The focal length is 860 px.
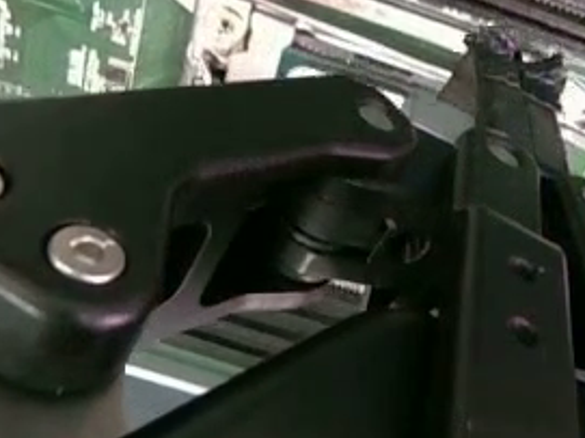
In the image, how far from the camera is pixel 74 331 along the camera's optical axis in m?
0.071

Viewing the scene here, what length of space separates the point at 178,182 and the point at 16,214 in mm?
16

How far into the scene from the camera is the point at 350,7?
0.588 feet

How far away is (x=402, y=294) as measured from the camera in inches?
4.03

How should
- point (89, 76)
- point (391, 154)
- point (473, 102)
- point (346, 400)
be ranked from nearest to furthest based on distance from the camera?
1. point (346, 400)
2. point (391, 154)
3. point (473, 102)
4. point (89, 76)

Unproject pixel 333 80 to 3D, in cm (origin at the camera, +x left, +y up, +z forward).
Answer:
(-0.6, 1.8, 11.4)

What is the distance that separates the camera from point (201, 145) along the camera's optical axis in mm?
93

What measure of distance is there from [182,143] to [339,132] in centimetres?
2.1

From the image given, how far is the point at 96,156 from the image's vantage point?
8.6 centimetres

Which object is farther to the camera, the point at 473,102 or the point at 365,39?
the point at 365,39

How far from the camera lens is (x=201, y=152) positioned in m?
0.092

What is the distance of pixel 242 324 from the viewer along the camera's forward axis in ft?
0.801

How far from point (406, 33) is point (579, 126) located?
4.5cm

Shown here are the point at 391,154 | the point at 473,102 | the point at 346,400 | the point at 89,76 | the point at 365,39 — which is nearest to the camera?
the point at 346,400

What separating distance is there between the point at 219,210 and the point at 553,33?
0.337ft

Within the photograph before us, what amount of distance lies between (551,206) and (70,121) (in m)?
0.065

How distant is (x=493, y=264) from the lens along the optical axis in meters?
0.087

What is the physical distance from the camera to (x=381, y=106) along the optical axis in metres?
0.114

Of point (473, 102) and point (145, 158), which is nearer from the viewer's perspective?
point (145, 158)

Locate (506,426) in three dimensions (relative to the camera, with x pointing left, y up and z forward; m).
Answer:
(-0.017, -0.017, 0.068)

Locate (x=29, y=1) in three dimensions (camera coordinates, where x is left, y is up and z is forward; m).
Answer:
(0.058, 0.049, 0.199)

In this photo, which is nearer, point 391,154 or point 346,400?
point 346,400

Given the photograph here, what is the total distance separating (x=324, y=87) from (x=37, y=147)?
0.134 ft
